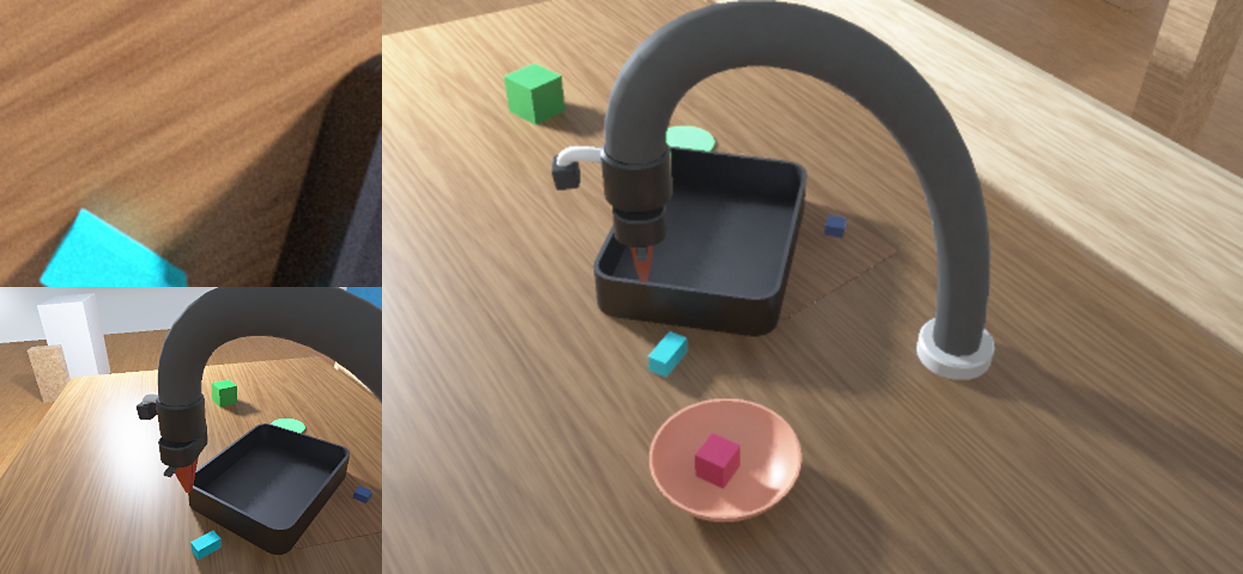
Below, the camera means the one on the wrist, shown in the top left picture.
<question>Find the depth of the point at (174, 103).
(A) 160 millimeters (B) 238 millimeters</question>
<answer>(B) 238 millimeters</answer>
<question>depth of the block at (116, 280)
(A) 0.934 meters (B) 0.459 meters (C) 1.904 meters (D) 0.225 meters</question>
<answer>(D) 0.225 meters</answer>
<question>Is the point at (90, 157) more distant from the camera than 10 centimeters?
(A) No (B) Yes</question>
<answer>(B) Yes</answer>
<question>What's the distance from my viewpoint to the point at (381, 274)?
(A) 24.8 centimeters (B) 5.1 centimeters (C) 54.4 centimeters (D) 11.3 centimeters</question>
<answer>(A) 24.8 centimeters</answer>
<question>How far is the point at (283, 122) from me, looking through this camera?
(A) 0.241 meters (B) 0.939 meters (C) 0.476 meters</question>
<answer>(A) 0.241 meters</answer>
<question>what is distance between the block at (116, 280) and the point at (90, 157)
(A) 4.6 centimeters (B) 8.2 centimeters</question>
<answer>(A) 4.6 centimeters</answer>
